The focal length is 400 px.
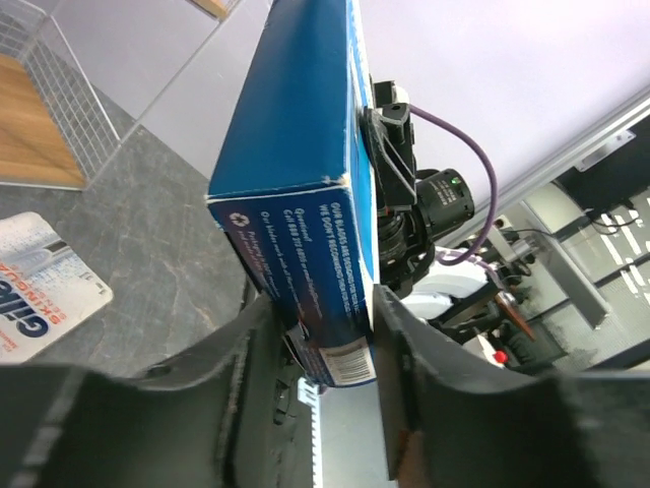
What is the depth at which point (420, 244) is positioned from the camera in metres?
0.406

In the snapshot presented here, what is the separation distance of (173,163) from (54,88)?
7.59 inches

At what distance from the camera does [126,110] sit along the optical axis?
2.106 feet

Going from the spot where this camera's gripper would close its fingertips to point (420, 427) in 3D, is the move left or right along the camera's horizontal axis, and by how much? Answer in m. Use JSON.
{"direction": "right", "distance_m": 0.017}

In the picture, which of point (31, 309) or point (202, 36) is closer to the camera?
point (31, 309)

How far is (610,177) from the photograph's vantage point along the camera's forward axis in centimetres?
80.5

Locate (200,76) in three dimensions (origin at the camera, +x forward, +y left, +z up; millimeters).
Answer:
(625, 206, 267)

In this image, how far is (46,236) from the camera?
13.56 inches

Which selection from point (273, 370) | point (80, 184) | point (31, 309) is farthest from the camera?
point (80, 184)

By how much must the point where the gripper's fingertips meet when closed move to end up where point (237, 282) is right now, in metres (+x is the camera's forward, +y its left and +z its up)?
(0.420, 0.133, -0.034)

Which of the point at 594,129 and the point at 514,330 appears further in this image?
the point at 514,330

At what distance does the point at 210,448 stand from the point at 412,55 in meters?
0.680

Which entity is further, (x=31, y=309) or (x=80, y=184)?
(x=80, y=184)

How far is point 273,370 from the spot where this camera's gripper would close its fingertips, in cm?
4.1

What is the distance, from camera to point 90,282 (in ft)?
1.164

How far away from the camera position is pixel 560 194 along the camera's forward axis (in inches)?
34.25

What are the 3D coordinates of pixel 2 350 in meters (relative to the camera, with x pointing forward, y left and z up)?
(0.272, 0.227, -0.072)

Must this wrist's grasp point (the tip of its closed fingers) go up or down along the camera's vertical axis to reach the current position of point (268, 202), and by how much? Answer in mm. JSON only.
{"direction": "up", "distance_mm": 28}

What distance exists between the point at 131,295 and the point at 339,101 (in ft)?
1.256

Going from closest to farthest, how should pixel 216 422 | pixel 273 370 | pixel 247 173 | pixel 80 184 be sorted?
pixel 216 422
pixel 247 173
pixel 273 370
pixel 80 184

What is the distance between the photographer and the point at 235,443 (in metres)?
0.071

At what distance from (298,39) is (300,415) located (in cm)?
45.8

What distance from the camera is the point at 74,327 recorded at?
322mm

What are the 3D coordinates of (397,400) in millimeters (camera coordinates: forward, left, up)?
(88, -15, -34)

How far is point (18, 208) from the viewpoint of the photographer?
1.214 feet

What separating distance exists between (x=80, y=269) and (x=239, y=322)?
1.048 feet

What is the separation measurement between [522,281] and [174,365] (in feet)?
16.934
